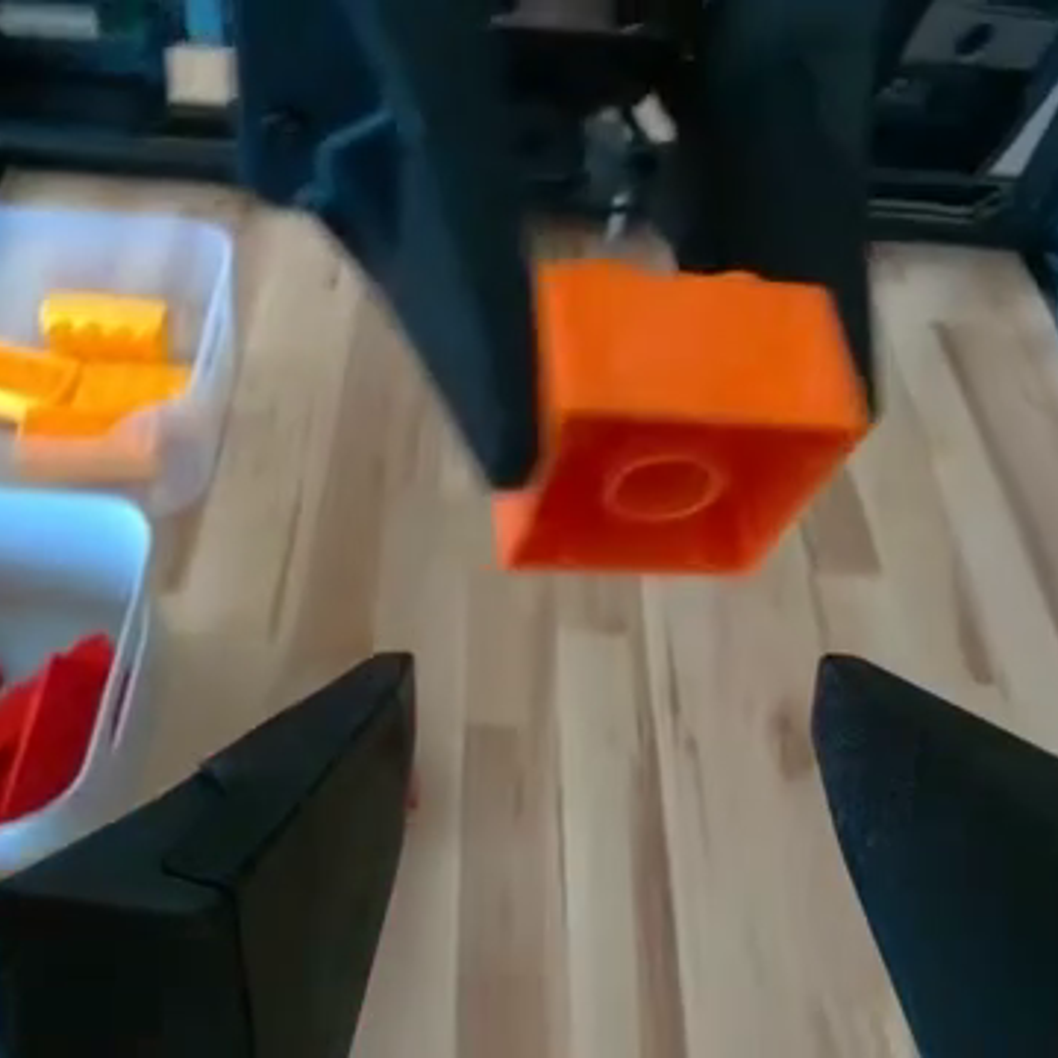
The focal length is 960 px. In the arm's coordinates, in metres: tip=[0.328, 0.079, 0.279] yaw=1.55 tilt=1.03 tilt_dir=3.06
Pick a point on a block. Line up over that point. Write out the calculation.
Block: pixel (683, 418)
Spot straight below the gripper: below the image
Error right in the image ≈ 0.001 m
Error up in the image ≈ 0.015 m
Image right, in the arm's axes = (cos(yaw), sin(yaw)) = (cos(1.55), sin(1.55)) = (0.021, 1.000)
Image up, in the arm's axes = (-sin(yaw), cos(yaw)) = (-1.000, 0.021)
Move = error right · image right + error up · image up = 0.001 · (0.021, 1.000) + 0.015 · (-1.000, 0.021) = (-0.015, 0.001) m
New position = tip + move = (0.328, 0.079) + (-0.015, 0.001) = (0.313, 0.080) m
Length of the move = √((-0.015)² + 0.001²) = 0.015 m
Lined up already (within 0.02 m)? 0.015 < 0.02, so yes
